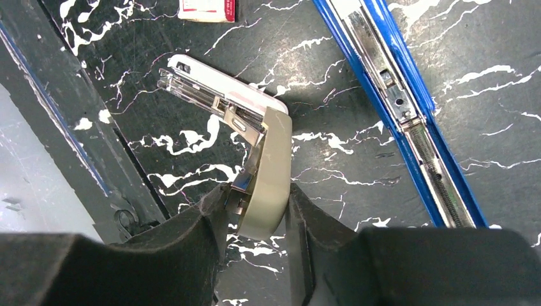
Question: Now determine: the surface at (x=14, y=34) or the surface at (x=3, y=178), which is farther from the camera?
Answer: surface at (x=3, y=178)

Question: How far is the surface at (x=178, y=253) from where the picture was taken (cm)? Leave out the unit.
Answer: 6.4

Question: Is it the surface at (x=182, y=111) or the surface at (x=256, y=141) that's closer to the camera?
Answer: surface at (x=256, y=141)

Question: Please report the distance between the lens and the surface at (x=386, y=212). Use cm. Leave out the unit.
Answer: 21.9

